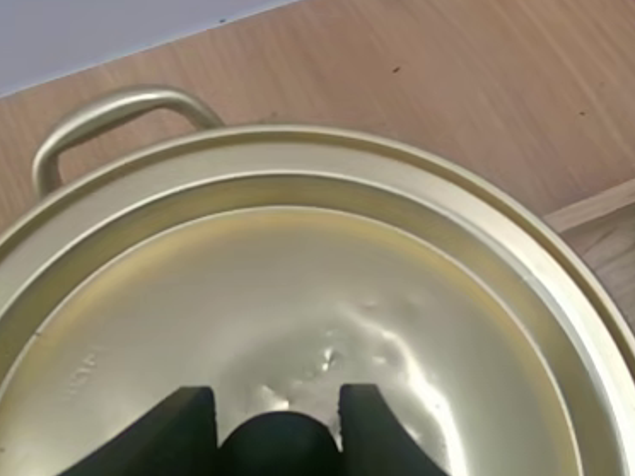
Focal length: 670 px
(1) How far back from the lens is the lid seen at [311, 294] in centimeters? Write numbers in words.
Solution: Seventeen centimetres.
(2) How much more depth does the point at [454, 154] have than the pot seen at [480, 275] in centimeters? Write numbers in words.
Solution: Eleven centimetres.
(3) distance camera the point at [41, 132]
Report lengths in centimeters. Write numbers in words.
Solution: Twenty-eight centimetres.
